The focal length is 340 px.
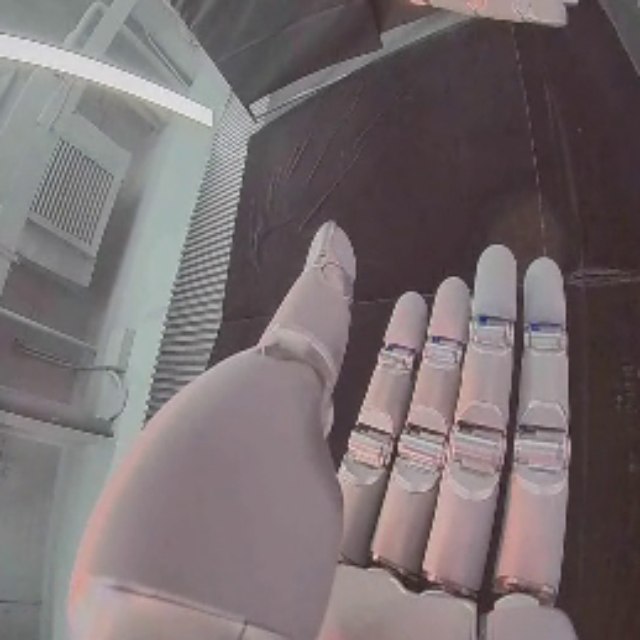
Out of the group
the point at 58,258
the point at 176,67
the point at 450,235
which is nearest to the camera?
the point at 450,235

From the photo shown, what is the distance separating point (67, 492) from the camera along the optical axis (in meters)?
1.558

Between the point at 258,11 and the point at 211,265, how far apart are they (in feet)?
2.735

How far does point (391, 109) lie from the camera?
38.88 inches

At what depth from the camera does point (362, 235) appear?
0.928m

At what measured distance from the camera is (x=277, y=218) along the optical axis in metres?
1.186

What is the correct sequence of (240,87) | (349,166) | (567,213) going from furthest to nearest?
1. (240,87)
2. (349,166)
3. (567,213)

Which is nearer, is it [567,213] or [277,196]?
[567,213]

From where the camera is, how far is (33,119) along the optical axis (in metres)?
1.276

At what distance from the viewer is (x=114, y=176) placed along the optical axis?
74.08 inches

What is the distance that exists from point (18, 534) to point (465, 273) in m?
2.367

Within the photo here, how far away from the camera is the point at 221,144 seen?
1.676m

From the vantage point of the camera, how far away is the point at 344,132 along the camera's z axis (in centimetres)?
109.0

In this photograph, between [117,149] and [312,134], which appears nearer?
[312,134]

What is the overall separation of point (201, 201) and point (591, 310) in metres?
1.640

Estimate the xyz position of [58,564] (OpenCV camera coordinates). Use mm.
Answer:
(-1613, 1163, 1433)

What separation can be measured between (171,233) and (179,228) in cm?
6.9

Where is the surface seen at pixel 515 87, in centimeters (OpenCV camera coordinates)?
(51.6, -50.4, 74.4)

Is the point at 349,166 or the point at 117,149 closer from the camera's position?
the point at 349,166

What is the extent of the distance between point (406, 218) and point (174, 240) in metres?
1.303

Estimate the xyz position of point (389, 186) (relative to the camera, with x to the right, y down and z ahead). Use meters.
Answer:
(0.193, -0.301, 0.912)

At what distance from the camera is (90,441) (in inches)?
61.12

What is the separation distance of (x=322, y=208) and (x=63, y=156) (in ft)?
5.632
